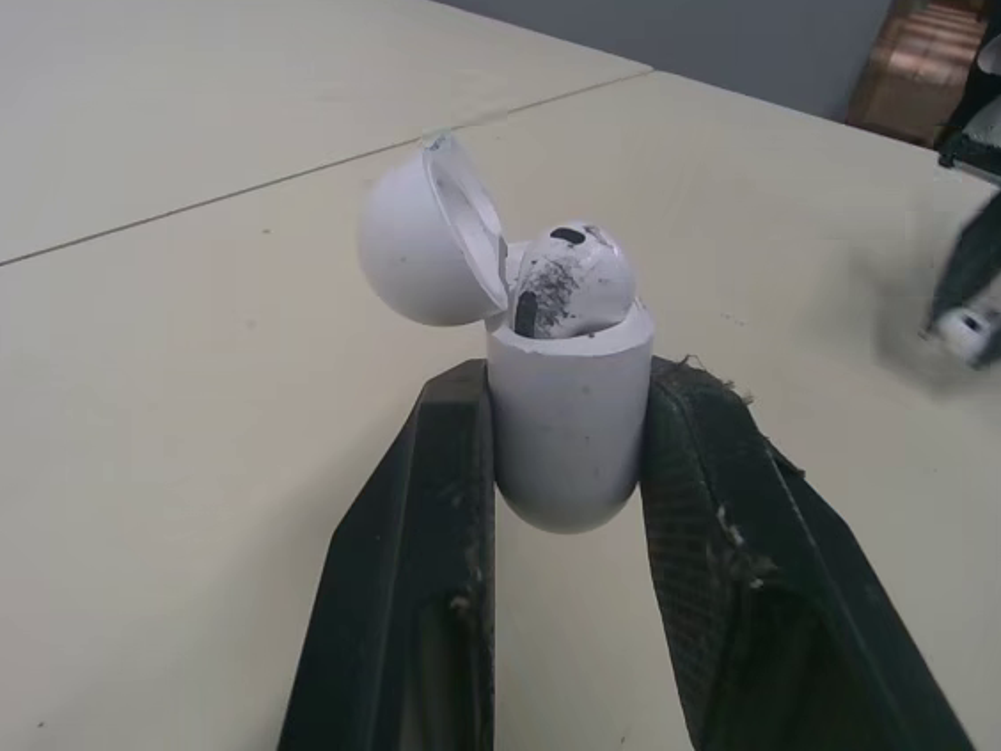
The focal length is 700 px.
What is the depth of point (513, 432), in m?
0.081
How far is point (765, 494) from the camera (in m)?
0.065
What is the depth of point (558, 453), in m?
0.079
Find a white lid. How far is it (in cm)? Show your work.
Pixel: (430, 237)
Edges: (399, 165), (462, 323)
Apparent size = √((462 - 399)² + (323 - 165)²) = 170 px
True size ≈ 1.9 cm
Depth = focal length × true size / apparent size = 700 × 1.9 / 170 = 7.8 cm
